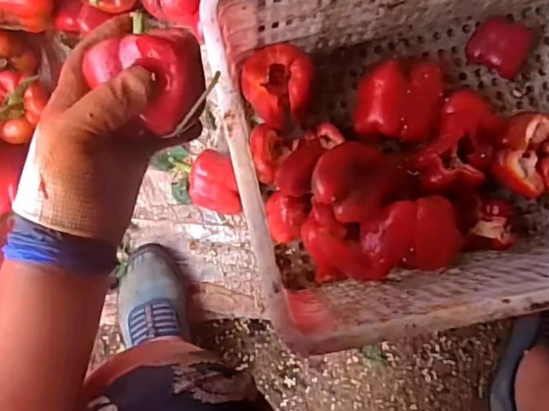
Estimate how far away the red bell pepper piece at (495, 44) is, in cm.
74.3
